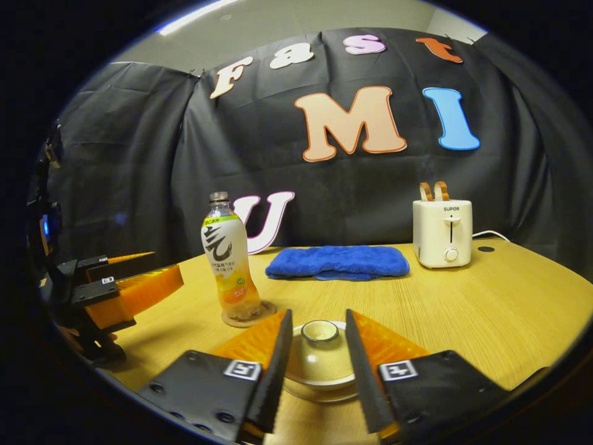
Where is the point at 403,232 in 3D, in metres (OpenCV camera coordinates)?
(0.369, 0.037, 0.616)

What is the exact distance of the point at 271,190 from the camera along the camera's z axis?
0.793 metres

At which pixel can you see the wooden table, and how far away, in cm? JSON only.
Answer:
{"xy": [482, 309], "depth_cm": 16.5}

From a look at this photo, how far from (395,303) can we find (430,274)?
5.91 inches

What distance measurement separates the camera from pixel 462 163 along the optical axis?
47.8cm

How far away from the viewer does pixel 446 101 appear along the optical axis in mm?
464

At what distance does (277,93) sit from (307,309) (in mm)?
960

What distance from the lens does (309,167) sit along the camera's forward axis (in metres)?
0.722

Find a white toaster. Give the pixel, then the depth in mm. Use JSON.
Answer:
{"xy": [443, 233], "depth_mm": 337}

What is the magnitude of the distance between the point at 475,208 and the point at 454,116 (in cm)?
40.6

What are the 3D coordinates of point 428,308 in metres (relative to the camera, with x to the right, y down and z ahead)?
(0.196, 0.150, 0.227)

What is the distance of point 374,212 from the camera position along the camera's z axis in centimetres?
65.4

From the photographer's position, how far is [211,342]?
0.706 feet

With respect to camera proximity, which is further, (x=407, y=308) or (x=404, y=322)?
(x=407, y=308)

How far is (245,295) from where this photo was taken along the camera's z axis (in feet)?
0.888

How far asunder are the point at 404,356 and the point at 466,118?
86.1 cm

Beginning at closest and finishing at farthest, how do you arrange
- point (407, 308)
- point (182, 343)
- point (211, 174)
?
point (182, 343) → point (407, 308) → point (211, 174)

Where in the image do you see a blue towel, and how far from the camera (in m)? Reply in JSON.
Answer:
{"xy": [337, 261], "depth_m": 0.423}

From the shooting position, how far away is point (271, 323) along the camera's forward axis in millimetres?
125

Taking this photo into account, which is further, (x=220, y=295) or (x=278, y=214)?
(x=278, y=214)

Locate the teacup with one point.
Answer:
(319, 371)
